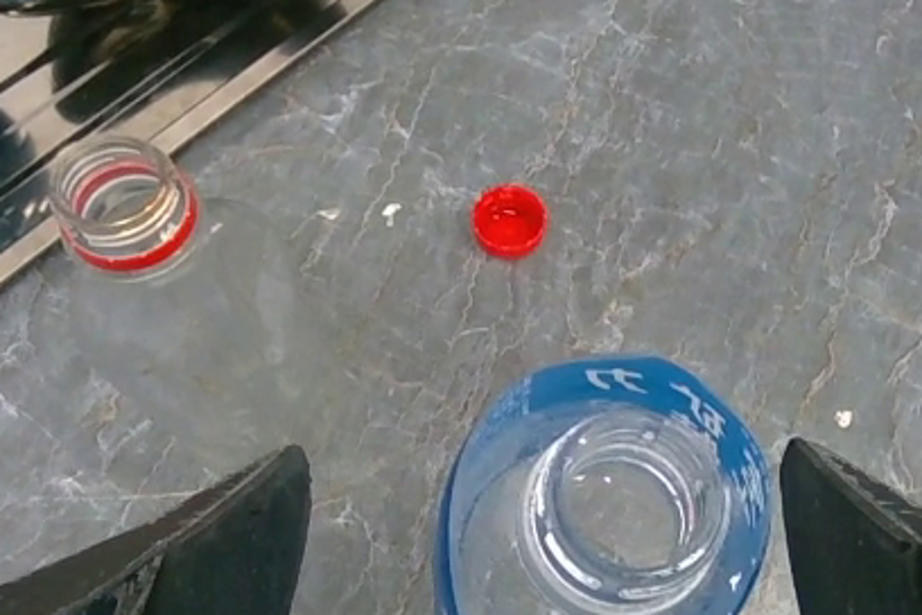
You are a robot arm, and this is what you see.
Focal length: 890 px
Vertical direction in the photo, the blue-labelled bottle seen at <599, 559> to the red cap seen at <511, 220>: up.
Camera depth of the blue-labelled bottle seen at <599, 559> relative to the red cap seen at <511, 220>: closer.
